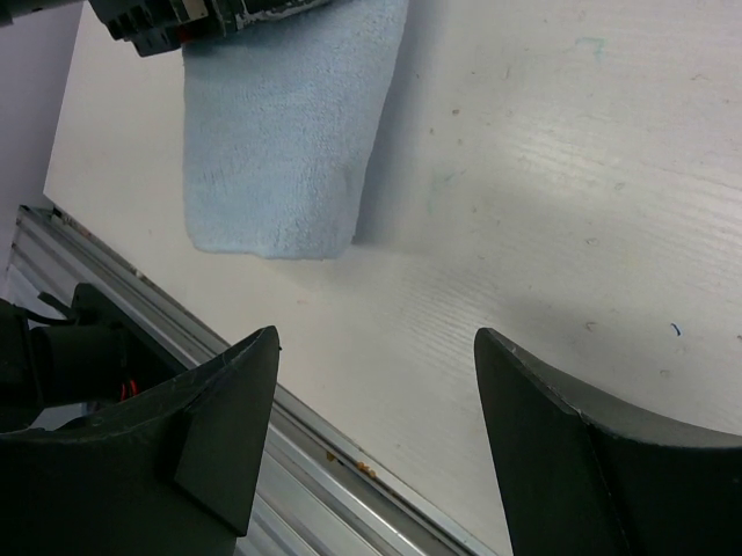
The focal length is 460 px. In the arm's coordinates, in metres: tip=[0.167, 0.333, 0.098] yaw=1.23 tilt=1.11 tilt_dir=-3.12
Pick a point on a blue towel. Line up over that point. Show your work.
Blue towel: pixel (284, 97)
Going straight down, the gripper lands at: (481, 339)
Gap right in the image ≈ -0.043 m
Gap up in the image ≈ 0.096 m
Image right, in the arm's axes = (cos(yaw), sin(yaw)) = (cos(1.23), sin(1.23)) = (0.334, 0.942)
Image up, in the arm's axes = (-sin(yaw), cos(yaw)) = (-0.942, 0.334)
Move = gap right × image right + gap up × image up = -0.043 × (0.334, 0.942) + 0.096 × (-0.942, 0.334) = (-0.105, -0.008) m
Target = tip + move = (0.167, 0.333) + (-0.105, -0.008) = (0.062, 0.325) m
Length of the move = √((-0.105)² + (-0.008)²) = 0.105 m
Lined up before moving (within 0.02 m)? 0.105 ≥ 0.02, so no
